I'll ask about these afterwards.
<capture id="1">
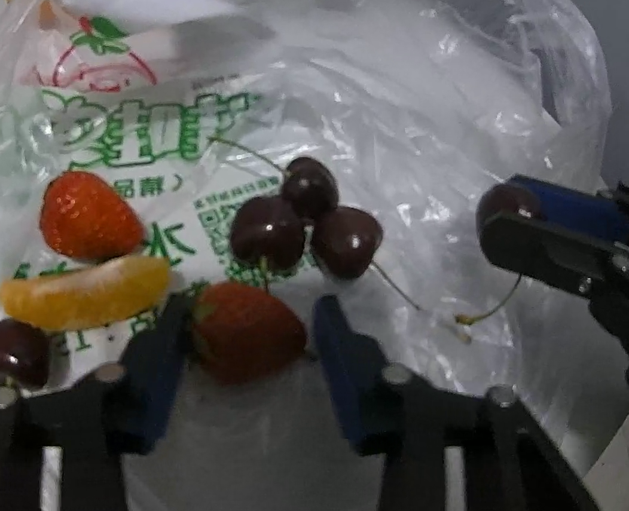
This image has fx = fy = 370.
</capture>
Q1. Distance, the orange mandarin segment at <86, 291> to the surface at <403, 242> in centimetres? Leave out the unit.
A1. 12.6

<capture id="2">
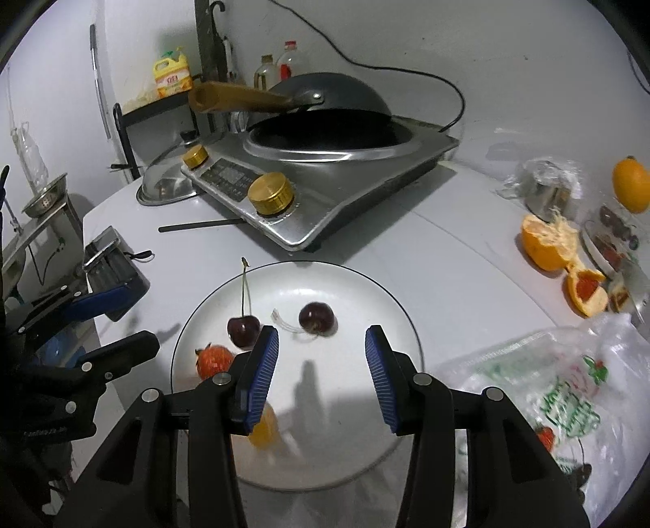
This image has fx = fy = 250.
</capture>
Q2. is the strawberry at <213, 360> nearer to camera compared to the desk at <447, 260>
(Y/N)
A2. Y

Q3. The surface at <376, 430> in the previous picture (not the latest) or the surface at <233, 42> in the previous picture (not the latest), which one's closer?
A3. surface at <376, 430> in the previous picture (not the latest)

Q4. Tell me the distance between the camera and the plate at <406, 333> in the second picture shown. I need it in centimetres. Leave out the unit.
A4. 17.1

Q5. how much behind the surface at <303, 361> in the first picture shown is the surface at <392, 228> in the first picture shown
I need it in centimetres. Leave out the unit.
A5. 3.2

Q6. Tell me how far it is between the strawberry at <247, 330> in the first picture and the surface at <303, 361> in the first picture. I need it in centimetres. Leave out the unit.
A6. 3.5

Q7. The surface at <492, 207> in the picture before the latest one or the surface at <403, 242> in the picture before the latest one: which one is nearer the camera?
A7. surface at <492, 207> in the picture before the latest one

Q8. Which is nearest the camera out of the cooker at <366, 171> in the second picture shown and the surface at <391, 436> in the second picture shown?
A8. surface at <391, 436> in the second picture shown

